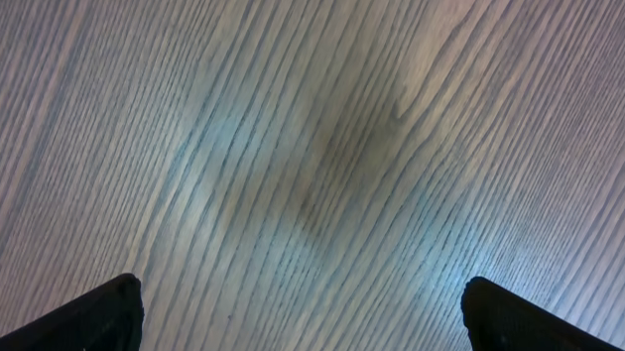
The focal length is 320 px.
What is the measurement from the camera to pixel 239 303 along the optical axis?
22.3cm

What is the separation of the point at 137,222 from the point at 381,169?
0.167 metres

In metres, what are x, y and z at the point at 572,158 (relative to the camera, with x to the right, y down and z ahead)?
(0.178, -0.012, 0.219)

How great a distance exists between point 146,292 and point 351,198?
0.155 metres

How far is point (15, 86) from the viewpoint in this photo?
0.657 ft

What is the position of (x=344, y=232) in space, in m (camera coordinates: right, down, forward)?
(0.022, 0.039, 0.219)

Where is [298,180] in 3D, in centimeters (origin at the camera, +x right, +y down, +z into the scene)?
(-1.0, 0.4, 21.4)

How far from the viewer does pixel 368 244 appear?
8.70 inches

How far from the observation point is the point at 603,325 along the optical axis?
23.5 cm

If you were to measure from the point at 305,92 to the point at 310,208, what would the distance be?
0.076 m

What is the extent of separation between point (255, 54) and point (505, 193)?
19.2 cm

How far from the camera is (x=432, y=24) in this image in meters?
0.205

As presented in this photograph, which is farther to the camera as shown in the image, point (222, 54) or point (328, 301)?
point (328, 301)

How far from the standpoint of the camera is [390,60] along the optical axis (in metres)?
0.207

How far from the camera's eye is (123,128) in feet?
0.675

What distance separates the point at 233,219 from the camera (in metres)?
0.215

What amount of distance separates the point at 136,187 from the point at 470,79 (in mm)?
231

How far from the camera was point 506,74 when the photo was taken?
0.692 feet

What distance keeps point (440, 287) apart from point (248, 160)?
0.526 ft
